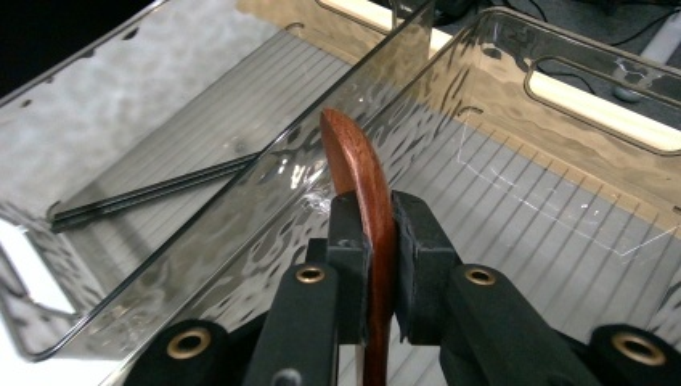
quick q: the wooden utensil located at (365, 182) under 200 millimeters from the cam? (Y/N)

Y

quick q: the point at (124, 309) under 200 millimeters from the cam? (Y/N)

Y

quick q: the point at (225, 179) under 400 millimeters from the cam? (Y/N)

Y

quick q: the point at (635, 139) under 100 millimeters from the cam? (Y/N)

N

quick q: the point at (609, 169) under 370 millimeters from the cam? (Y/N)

Y

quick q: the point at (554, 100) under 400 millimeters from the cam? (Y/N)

Y

